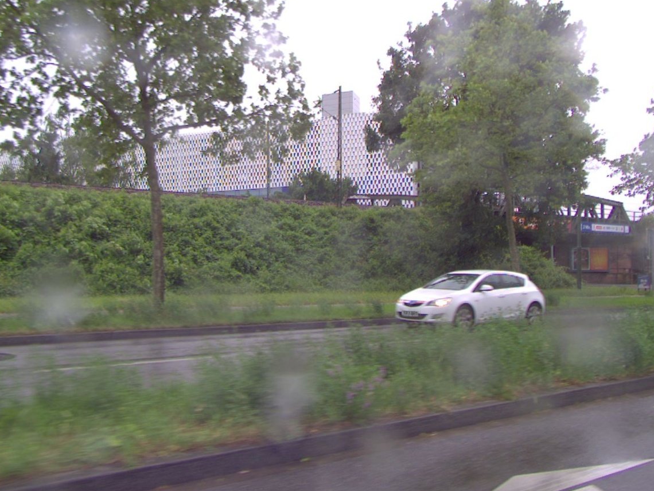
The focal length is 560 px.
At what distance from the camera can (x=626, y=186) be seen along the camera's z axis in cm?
3695

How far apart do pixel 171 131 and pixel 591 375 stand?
1288 centimetres

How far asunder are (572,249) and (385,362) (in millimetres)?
66417

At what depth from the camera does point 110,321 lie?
37.8 feet

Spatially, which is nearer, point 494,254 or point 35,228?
point 35,228

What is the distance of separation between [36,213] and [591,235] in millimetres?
61321

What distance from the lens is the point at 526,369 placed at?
23.0 feet

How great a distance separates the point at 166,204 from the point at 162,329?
2128 cm

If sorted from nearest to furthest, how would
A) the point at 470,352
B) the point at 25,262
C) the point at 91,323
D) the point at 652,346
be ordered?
the point at 470,352 < the point at 652,346 < the point at 91,323 < the point at 25,262

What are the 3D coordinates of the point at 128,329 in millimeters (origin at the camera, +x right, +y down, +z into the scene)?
(-4145, 1682, 11374)

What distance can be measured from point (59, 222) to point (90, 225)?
167cm

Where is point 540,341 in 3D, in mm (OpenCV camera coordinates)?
(2484, 1097, 7015)

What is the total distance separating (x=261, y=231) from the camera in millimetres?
32210

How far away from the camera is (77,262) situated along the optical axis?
919 inches

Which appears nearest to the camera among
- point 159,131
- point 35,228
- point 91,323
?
point 91,323

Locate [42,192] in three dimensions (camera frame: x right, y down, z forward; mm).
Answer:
(-14893, -2667, 28015)

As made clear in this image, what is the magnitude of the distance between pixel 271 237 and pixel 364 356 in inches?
1057

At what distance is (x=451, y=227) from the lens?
35.9 metres

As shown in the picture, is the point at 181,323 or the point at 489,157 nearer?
the point at 181,323

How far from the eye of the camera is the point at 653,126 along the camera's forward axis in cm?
3500

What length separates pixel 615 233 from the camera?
222ft

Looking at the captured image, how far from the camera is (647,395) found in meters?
6.95

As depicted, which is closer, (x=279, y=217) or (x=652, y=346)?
(x=652, y=346)
